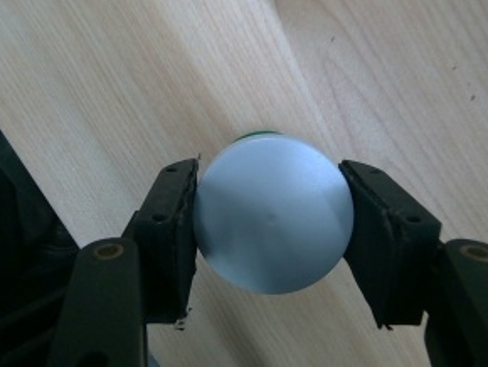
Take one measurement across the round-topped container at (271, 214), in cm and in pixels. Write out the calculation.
Real size ≈ 3.8 cm
Edge pixels: (274, 133), (274, 293)
Size in pixels = 293 - 133 = 160 px
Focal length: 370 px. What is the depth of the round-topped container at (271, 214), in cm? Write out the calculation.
Distance from the camera = focal length * real size / size in pixels = 370 * 3.8 / 160 = 8.8 cm
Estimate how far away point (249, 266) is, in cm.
8.6
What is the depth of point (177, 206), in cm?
7.9
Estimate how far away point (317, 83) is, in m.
0.149
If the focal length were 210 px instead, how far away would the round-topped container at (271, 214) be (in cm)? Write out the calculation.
Distance from the camera = focal length * real size / size in pixels = 210 * 3.8 / 160 = 5.0 cm
